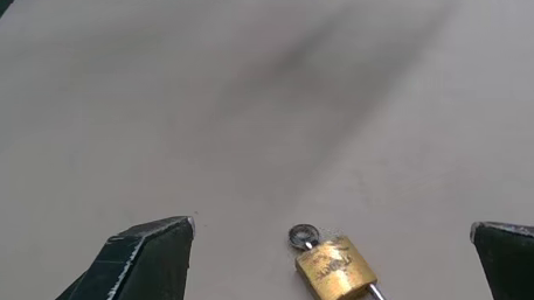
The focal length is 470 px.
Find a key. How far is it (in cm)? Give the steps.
Position in the image: (303, 238)
Opposite edges: (289, 238), (319, 238)
Apparent span = 319 - 289 = 30 px
True span ≈ 1.1 cm
Depth = focal length · true span / apparent span = 470 · 1.1 / 30 = 17.2 cm
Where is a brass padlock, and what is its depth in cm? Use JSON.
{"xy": [338, 267], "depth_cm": 16.3}
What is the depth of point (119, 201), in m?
0.18
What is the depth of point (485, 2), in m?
0.29
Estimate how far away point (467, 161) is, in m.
0.20
